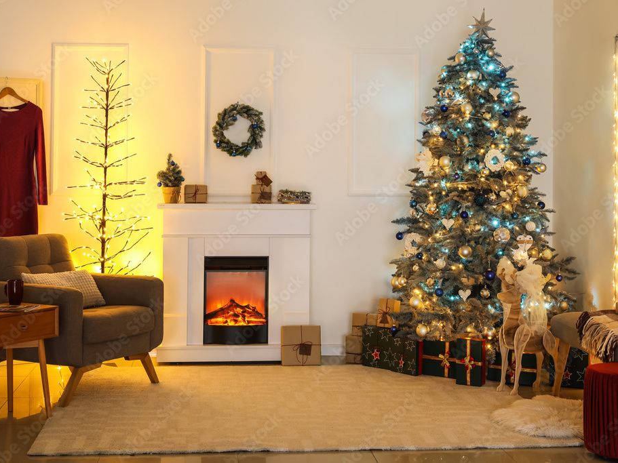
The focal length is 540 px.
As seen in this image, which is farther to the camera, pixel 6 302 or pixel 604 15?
pixel 604 15

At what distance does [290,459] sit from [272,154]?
2.89 metres

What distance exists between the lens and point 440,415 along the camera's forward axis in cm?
329

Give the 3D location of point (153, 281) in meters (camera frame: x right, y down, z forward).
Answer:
(-1.12, 0.36, 3.88)

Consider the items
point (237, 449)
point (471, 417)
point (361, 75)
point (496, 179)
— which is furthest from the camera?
point (361, 75)

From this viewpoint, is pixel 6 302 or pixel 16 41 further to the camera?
pixel 16 41

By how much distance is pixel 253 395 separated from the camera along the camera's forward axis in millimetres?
3620

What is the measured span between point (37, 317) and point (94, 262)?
1.66 metres

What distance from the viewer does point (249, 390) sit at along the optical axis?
3.75 m

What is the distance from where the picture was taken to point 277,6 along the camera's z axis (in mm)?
4890

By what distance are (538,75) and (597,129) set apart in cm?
102

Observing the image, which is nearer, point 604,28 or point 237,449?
point 237,449

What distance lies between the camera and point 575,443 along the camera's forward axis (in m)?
2.90

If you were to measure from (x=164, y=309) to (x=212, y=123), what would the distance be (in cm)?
171

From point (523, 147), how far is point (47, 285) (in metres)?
3.59

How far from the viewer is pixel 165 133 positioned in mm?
4829

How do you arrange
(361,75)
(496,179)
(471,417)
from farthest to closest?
1. (361,75)
2. (496,179)
3. (471,417)

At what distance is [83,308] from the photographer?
3.83 meters

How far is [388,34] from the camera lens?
4985mm

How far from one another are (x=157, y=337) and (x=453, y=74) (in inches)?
121

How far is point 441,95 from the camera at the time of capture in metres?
4.40

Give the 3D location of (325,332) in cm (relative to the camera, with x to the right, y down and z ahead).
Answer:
(15, 92, 491)

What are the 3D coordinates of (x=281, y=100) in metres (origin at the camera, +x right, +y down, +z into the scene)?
(-0.25, -1.19, 4.91)
